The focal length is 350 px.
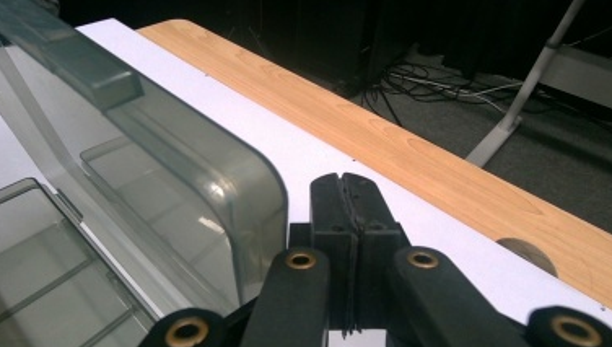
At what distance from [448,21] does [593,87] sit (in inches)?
30.07

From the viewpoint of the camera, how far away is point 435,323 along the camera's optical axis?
2.12 inches

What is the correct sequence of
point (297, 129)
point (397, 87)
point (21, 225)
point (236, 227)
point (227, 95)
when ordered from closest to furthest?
point (236, 227)
point (21, 225)
point (297, 129)
point (227, 95)
point (397, 87)

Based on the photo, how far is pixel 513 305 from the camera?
0.220 metres

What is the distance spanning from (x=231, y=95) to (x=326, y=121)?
0.102m

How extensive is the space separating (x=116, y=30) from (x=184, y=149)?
0.470 metres

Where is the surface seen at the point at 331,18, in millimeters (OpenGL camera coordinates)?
(98, 599, -1380)

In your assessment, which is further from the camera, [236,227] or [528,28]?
[528,28]

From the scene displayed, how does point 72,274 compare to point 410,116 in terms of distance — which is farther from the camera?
point 410,116

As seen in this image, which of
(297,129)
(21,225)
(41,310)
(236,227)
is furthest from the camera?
(297,129)

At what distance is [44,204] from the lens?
22.7 cm

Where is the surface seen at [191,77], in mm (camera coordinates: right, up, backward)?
(-126, 105, -389)

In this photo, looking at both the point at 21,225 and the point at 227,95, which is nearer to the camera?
the point at 21,225

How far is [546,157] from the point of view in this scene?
1.386 meters

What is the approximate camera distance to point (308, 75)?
1578 mm

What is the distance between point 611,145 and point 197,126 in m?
1.909

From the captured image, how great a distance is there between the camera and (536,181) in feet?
4.199

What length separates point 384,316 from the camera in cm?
7.8

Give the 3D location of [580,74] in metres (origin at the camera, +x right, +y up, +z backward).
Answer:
(0.966, 0.350, -1.237)

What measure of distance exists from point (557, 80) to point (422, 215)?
1376mm

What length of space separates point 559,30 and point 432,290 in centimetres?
144.6

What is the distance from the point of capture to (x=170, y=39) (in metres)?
0.489

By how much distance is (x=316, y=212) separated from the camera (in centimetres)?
8.7
